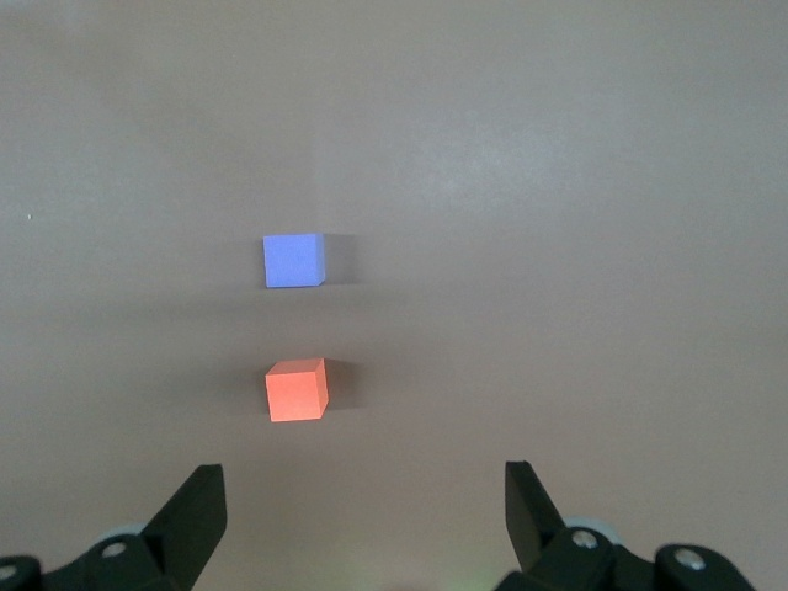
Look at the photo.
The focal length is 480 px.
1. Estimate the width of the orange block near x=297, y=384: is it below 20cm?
yes
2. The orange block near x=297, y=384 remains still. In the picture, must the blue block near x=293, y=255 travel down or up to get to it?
down
